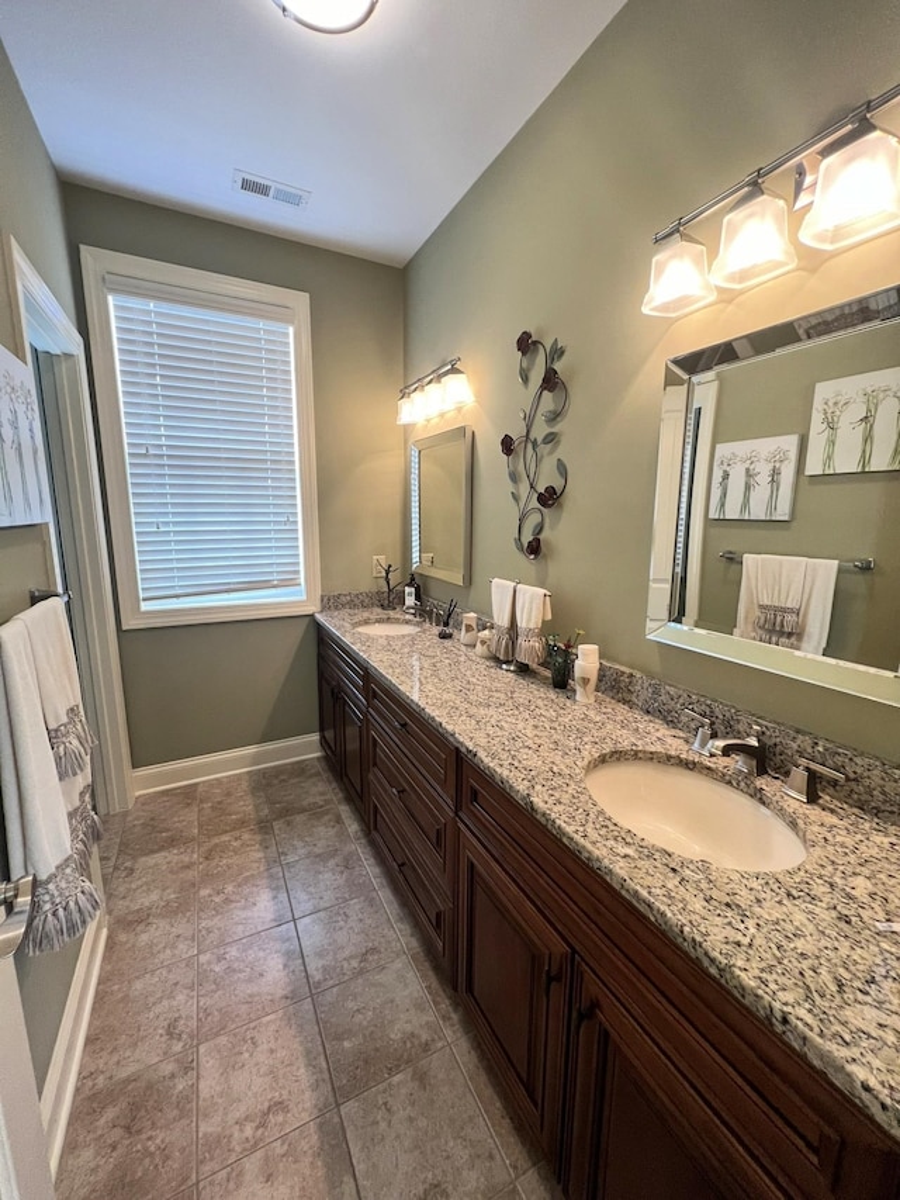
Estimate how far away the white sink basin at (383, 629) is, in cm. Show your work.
Endpoints: (354, 629), (420, 628)
True size ~ 35.7 cm
Apparent size = sqrt((420 - 354)**2 + (629 - 628)**2) = 66 px
Focal length ~ 490 px
Depth = focal length * true size / apparent size = 490 * 35.7 / 66 = 265.0 cm
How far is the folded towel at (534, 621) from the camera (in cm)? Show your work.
Endpoints: (532, 586), (532, 668)
True size ~ 29.8 cm
Apparent size = 668 - 586 = 82 px
Depth = focal length * true size / apparent size = 490 * 29.8 / 82 = 178.1 cm
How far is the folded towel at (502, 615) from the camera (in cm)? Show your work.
Endpoints: (502, 579), (502, 662)
True size ~ 32.1 cm
Apparent size = 662 - 579 = 83 px
Depth = focal length * true size / apparent size = 490 * 32.1 / 83 = 189.5 cm
